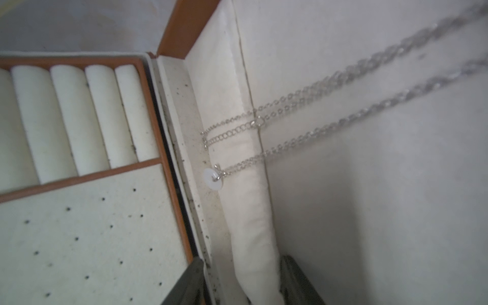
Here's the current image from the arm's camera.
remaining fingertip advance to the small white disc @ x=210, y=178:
0.029 meters
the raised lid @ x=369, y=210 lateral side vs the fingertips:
Right
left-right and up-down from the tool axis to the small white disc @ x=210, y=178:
Left 0.021 meters, up 0.032 meters
